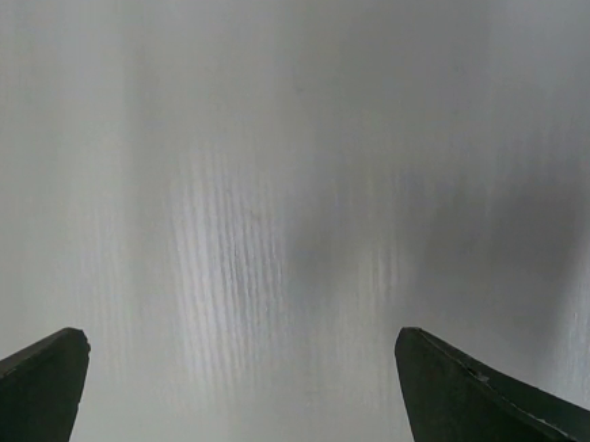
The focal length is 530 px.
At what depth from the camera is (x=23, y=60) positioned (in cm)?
21.7

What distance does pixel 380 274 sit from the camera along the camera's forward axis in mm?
171

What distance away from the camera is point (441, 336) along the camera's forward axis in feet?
0.546

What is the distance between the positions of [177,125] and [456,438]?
139mm

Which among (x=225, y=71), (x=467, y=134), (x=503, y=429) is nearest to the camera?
(x=503, y=429)

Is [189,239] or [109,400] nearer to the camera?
[189,239]

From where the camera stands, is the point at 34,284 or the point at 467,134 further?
the point at 34,284

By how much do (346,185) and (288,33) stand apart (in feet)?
0.168

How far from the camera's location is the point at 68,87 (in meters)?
0.210

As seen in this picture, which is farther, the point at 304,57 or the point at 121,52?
the point at 121,52

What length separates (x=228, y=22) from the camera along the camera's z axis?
18.0 centimetres

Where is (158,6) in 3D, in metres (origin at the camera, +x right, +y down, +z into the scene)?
(-0.048, -0.075, 0.190)

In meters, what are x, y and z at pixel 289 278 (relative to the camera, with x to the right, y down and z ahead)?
(-0.002, 0.020, 0.184)

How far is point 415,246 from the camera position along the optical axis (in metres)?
0.166

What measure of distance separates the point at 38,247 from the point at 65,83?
7.3 centimetres

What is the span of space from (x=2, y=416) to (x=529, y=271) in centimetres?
13.8

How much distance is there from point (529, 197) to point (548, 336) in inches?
1.59

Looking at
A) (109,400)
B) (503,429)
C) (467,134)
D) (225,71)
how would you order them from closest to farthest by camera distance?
(503,429), (467,134), (225,71), (109,400)

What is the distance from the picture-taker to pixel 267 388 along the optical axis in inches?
7.60

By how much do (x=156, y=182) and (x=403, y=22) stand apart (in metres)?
0.101

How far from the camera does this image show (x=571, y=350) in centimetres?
15.3

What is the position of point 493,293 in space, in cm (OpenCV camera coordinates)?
(5.8, 2.2, 15.9)

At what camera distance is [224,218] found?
0.191 metres
